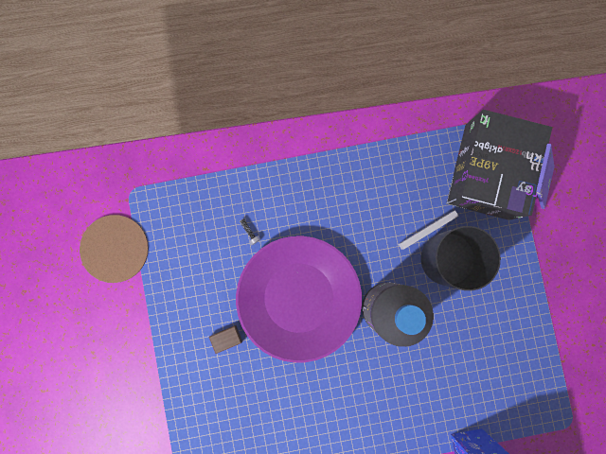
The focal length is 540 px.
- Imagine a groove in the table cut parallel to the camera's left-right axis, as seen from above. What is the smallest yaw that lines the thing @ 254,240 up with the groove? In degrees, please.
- 57°
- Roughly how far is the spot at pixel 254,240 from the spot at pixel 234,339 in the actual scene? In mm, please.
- 128 millimeters
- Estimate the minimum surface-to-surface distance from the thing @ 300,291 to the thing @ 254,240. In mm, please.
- 15 millimeters
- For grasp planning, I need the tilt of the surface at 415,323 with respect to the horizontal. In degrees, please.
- 0°
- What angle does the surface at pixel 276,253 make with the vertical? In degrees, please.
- 54°
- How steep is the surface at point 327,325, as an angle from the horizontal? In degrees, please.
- 26°
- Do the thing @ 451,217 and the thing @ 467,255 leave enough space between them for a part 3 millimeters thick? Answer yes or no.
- yes
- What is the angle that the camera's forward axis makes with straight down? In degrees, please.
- 4°
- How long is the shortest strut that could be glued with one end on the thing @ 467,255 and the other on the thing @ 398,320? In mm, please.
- 30 millimeters
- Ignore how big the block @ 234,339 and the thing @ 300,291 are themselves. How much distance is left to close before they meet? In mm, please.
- 13 millimeters
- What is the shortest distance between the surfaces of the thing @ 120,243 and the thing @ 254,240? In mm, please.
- 124 millimeters
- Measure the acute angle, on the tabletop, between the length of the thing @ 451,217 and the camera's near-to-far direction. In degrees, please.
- 58°
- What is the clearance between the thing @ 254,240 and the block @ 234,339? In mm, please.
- 105 millimeters
